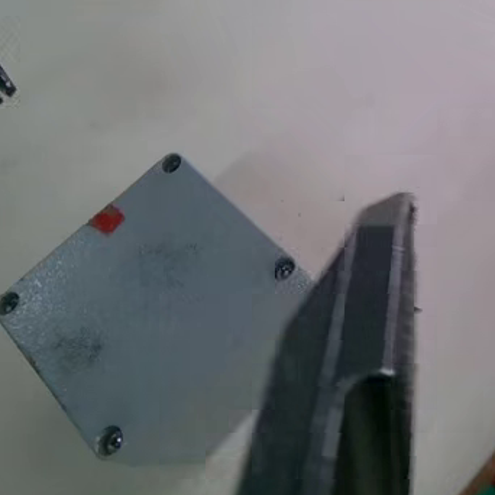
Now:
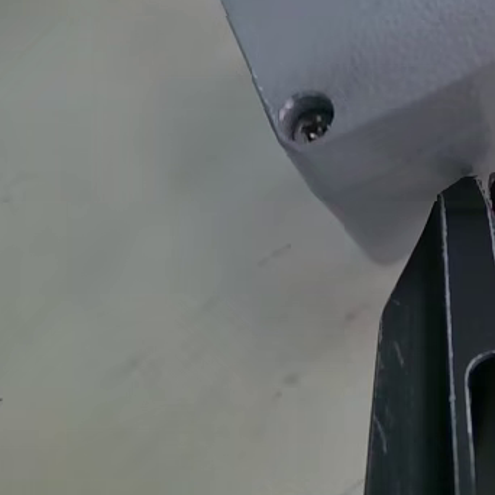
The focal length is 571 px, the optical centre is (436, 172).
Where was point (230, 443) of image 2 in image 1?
out of view
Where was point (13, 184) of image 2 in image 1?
out of view
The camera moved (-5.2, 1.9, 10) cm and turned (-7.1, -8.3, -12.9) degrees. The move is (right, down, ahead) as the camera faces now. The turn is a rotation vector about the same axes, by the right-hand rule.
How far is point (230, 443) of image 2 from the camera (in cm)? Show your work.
Same point in image 1: out of view, so can't triangulate
Depth by eye ~ 11.6 cm
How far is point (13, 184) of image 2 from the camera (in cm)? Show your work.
Same point in image 1: out of view, so can't triangulate
Depth by eye ~ 14.6 cm
